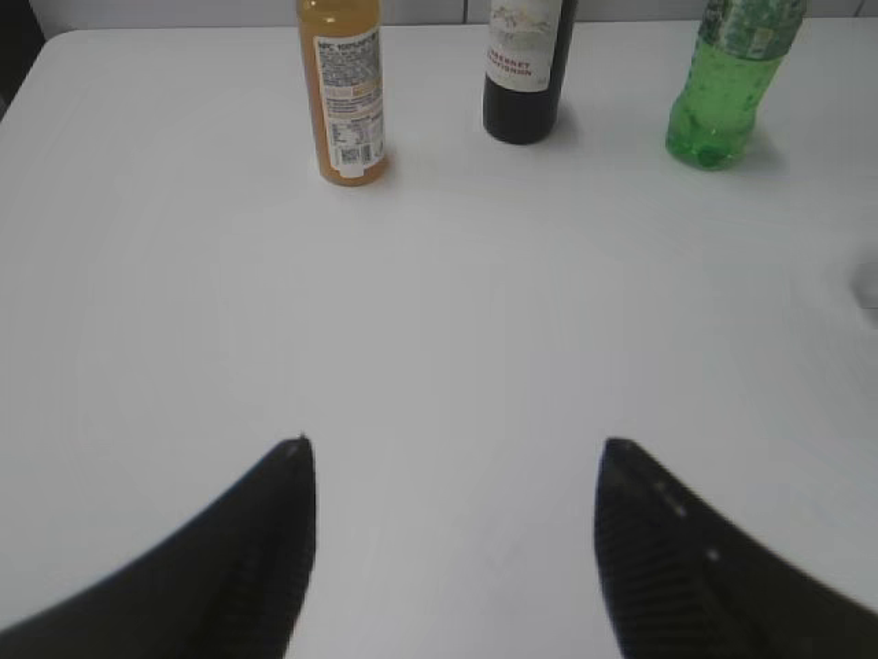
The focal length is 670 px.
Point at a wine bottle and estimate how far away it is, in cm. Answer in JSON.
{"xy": [531, 30], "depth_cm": 46.2}
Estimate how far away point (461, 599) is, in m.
0.322
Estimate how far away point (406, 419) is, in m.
0.383
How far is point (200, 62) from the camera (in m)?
0.606
